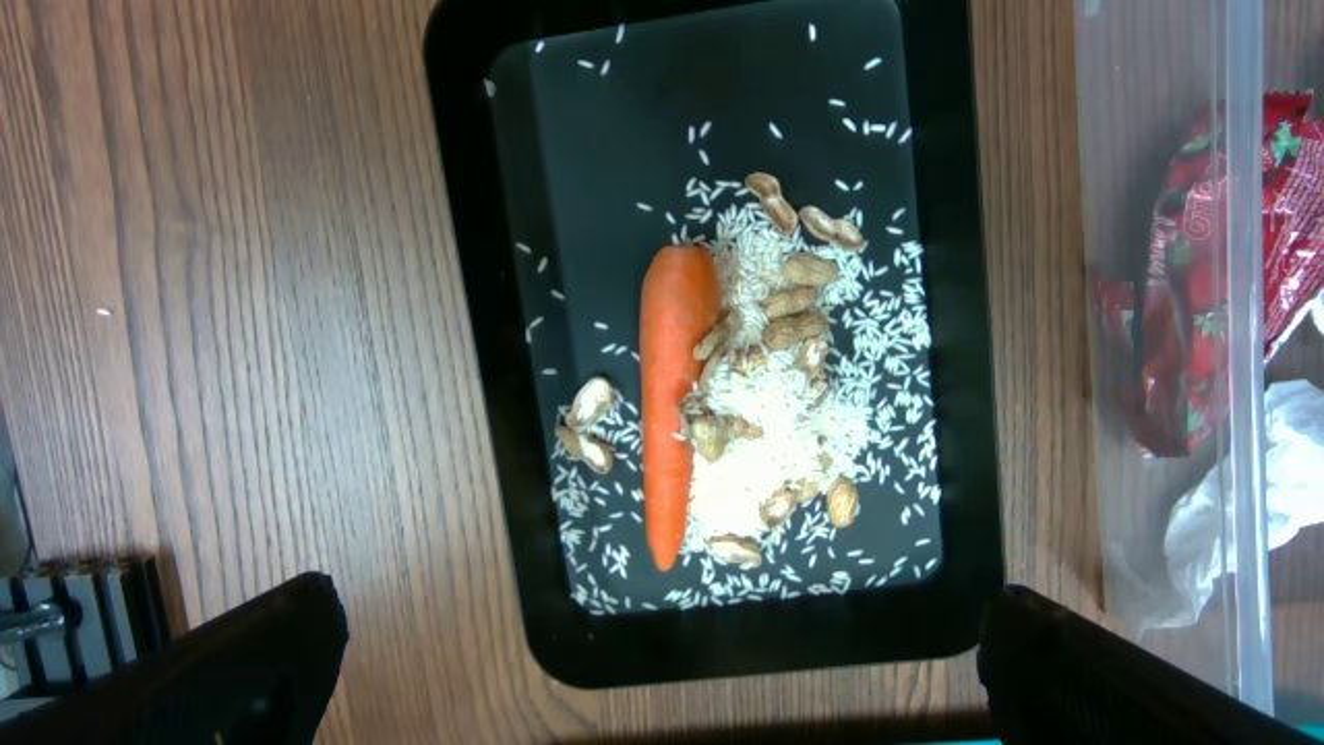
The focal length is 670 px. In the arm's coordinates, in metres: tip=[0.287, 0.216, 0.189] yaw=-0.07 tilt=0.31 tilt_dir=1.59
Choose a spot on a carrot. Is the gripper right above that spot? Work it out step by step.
Carrot: pixel (683, 288)
Where the gripper would land: (674, 400)
Error right in the image ≈ 0.003 m
Error up in the image ≈ 0.043 m
Image right, in the arm's axes = (cos(yaw), sin(yaw)) = (cos(-0.07), sin(-0.07)) = (0.998, -0.070)
Image up, in the arm's axes = (-sin(yaw), cos(yaw)) = (0.070, 0.998)
Move = error right × image right + error up × image up = 0.003 × (0.998, -0.070) + 0.043 × (0.070, 0.998) = (0.006, 0.043) m
New position = tip + move = (0.287, 0.216) + (0.006, 0.043) = (0.293, 0.259) m
Length of the move = √(0.006² + 0.043²) = 0.043 m
Lined up (within 0.02 m)? 0.043 ≥ 0.02, so no
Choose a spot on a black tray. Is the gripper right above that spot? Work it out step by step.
Black tray: pixel (913, 621)
Where the gripper would land: (674, 400)
Error right in the image ≈ 0.106 m
Error up in the image ≈ -0.101 m
Image right, in the arm's axes = (cos(yaw), sin(yaw)) = (cos(-0.07), sin(-0.07)) = (0.998, -0.070)
Image up, in the arm's axes = (-sin(yaw), cos(yaw)) = (0.070, 0.998)
Move = error right × image right + error up × image up = 0.106 × (0.998, -0.070) + (-0.101) × (0.070, 0.998) = (0.099, -0.108) m
New position = tip + move = (0.287, 0.216) + (0.099, -0.108) = (0.386, 0.108) m
Length of the move = √(0.099² + (-0.108)²) = 0.147 m
Lined up (within 0.02 m)? 0.147 ≥ 0.02, so no
